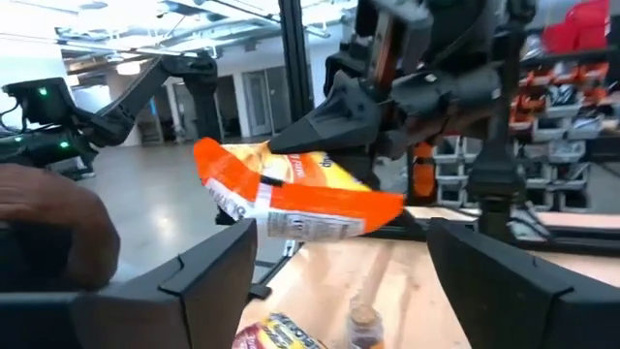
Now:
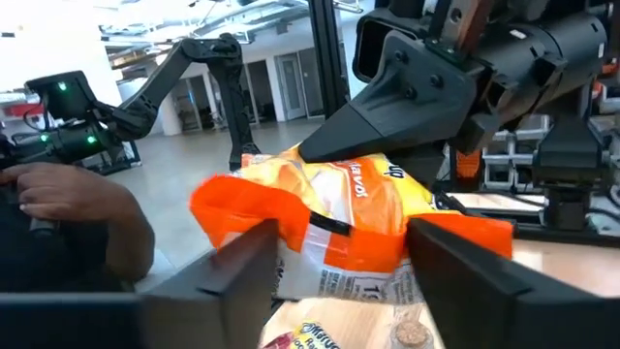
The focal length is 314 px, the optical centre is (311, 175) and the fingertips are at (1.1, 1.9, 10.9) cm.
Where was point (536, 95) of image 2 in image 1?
[442, 121]
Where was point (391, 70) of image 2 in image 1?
[336, 97]
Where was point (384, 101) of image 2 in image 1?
[328, 117]
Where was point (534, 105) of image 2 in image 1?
[442, 128]
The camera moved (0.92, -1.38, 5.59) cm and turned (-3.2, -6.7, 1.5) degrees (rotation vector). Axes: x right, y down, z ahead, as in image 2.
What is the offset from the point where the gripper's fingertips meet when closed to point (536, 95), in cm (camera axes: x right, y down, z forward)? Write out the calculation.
In image 1: (442, 121)
Lens distortion: too large to triangulate
Estimated depth ≈ 17.8 cm
Right of the camera ≈ 12.9 cm
Down from the camera ≈ -4.6 cm
Offset = (right, down, depth) − fingertips = (12.9, -4.6, 17.8) − (1.1, 1.9, 10.9) = (11.8, -6.5, 6.9) cm
Between the fingers? no
